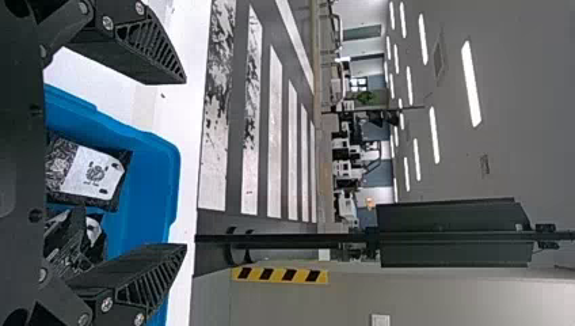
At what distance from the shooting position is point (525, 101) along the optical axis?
282.1 cm

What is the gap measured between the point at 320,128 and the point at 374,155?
1729mm

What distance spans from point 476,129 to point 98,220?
4407 mm

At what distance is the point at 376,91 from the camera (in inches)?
296.69

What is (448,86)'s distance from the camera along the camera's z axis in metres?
4.824

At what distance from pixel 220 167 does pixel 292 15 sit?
381.9cm

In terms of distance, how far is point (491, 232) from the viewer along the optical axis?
4.556 ft

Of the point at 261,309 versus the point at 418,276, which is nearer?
the point at 418,276

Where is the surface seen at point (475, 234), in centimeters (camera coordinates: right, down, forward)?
(88.4, 34.9, 140.6)

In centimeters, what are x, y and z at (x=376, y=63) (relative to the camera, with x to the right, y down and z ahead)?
(222.9, -259.6, 772.5)

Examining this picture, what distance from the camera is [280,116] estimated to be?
4.021 meters

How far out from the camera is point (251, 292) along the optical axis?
2.301 metres

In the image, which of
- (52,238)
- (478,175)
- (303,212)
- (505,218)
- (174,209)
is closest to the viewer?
(52,238)

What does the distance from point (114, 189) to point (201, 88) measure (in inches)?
14.46

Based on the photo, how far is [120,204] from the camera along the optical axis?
0.436 metres

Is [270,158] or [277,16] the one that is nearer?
[270,158]

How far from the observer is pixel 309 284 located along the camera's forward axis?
219.8 centimetres

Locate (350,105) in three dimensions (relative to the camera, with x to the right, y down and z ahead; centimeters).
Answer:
(156.1, -149.8, 780.0)

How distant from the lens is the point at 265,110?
3456 millimetres

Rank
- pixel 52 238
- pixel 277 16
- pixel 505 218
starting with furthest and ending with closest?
pixel 277 16, pixel 505 218, pixel 52 238

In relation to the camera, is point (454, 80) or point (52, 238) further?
point (454, 80)

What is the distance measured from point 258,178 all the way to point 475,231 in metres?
2.121

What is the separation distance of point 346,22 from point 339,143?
325.8 centimetres
